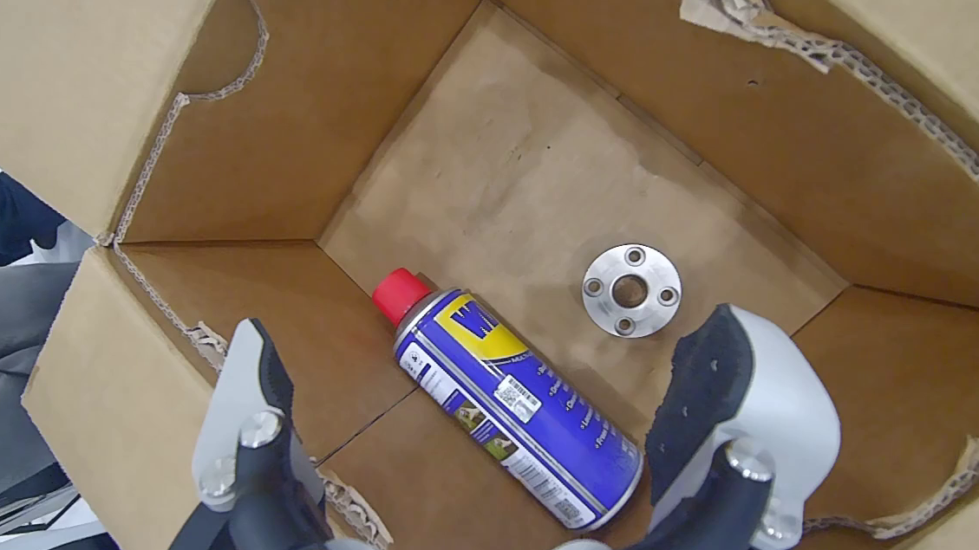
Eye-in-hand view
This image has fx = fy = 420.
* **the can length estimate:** 19.8 cm
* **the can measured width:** 6.3 cm
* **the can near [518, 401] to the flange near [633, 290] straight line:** 9.7 cm
